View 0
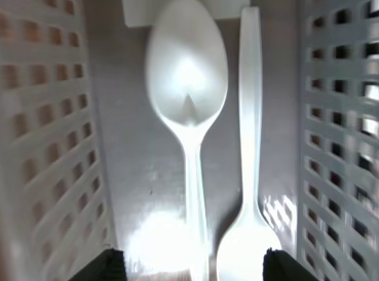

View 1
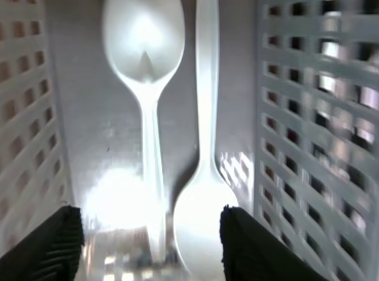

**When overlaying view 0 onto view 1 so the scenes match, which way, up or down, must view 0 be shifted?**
up

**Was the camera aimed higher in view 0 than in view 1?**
yes

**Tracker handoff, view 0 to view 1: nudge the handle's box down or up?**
up

